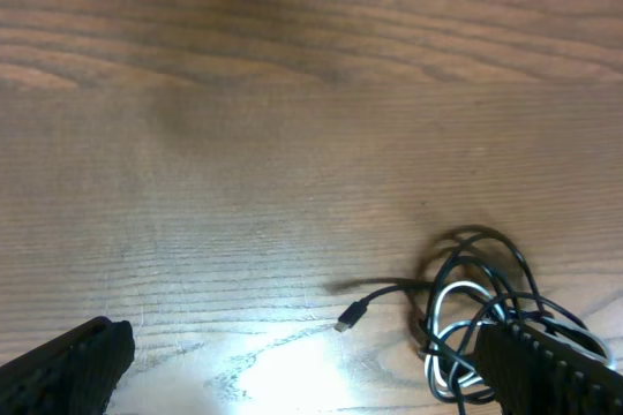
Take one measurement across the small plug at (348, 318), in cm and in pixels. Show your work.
Actual span ≈ 2.8 cm
Edge pixels: (337, 330), (365, 302)
Span in the image = √((365 − 337)² + (330 − 302)²) = 40 px
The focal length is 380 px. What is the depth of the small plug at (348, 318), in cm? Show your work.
Distance from the camera = focal length × actual span / span in the image = 380 × 2.8 / 40 = 26.6 cm
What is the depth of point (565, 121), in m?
0.316
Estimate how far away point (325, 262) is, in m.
0.284
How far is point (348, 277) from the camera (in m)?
0.290
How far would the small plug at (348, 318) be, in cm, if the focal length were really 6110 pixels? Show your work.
Distance from the camera = focal length × actual span / span in the image = 6110 × 2.8 / 40 = 427.7 cm
